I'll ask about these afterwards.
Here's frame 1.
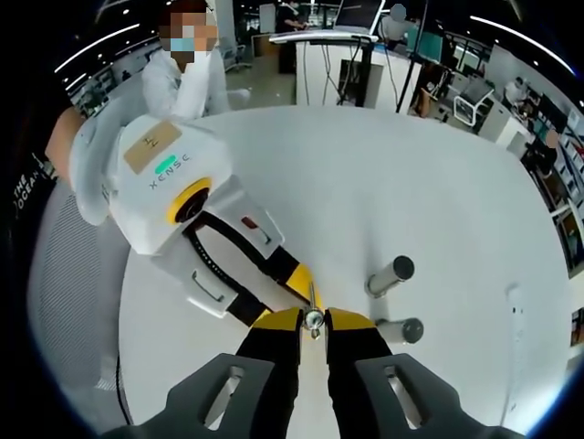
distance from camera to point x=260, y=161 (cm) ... 27.4
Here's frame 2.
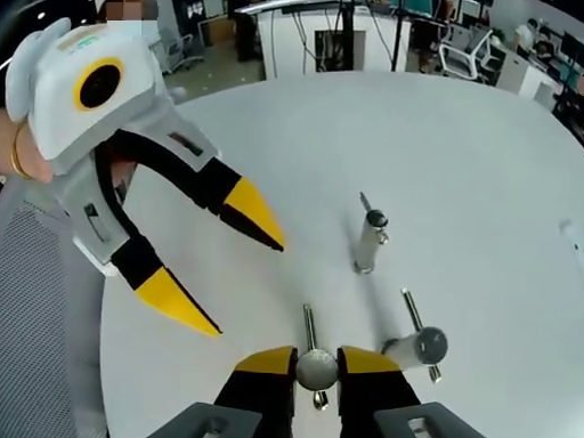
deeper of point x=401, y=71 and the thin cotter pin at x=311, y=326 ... point x=401, y=71
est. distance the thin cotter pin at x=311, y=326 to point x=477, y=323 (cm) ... 13.7
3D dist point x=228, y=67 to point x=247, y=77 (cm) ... 63.7
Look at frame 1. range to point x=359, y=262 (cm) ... 19.6
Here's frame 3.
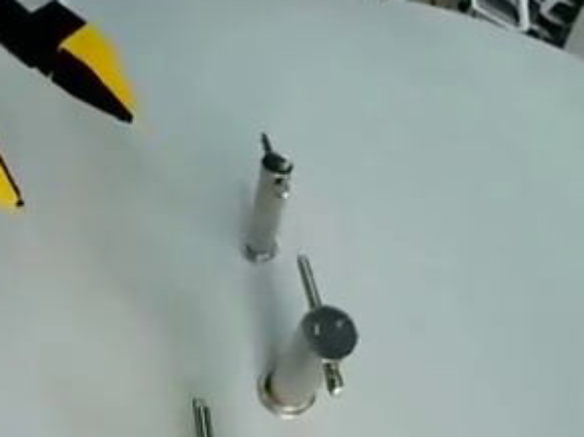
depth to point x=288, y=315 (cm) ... 20.1
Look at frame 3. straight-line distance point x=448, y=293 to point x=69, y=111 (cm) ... 27.7
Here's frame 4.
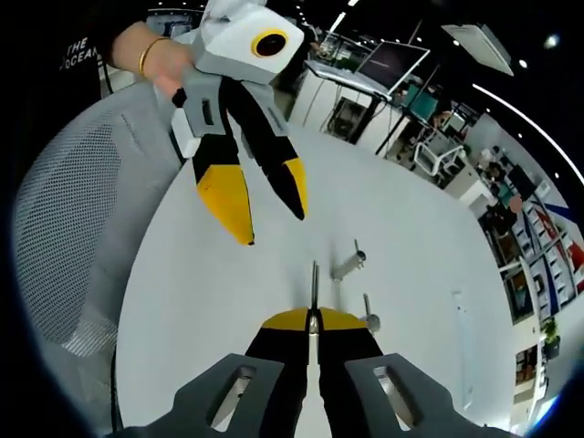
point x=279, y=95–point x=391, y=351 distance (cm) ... 341.0
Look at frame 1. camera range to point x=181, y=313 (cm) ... 16.2
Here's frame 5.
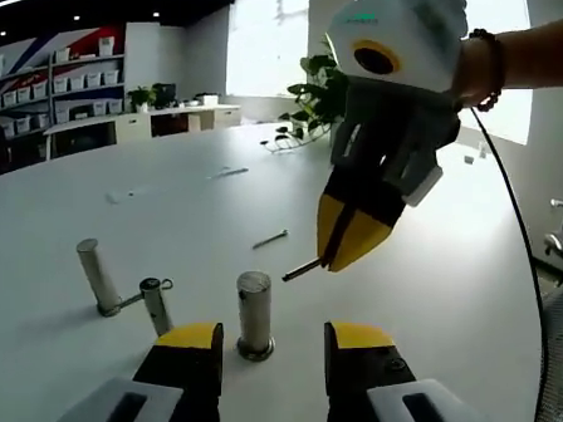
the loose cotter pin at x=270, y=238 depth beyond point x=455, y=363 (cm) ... 16.8
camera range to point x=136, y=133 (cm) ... 241.4
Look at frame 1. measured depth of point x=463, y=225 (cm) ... 21.9
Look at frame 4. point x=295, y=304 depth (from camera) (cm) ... 21.1
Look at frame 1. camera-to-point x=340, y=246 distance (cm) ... 20.6
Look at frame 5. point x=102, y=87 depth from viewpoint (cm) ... 363.6
